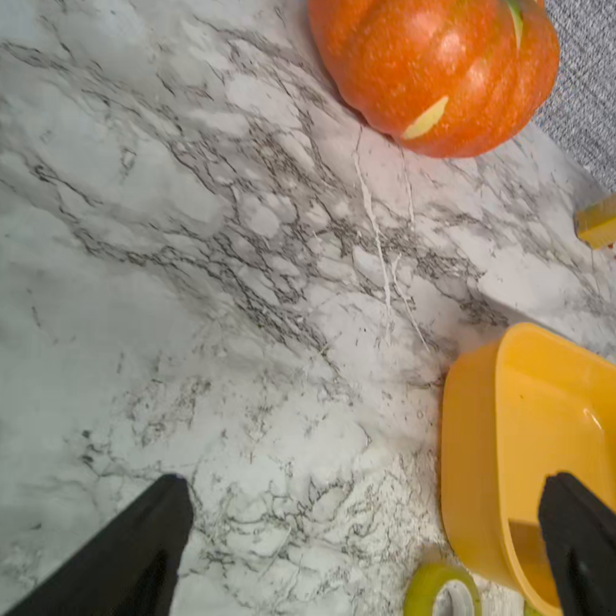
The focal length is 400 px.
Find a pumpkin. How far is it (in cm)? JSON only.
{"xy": [431, 27], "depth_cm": 25.5}
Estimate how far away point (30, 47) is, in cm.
21.5
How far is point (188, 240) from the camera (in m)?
0.23
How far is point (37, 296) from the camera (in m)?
0.18
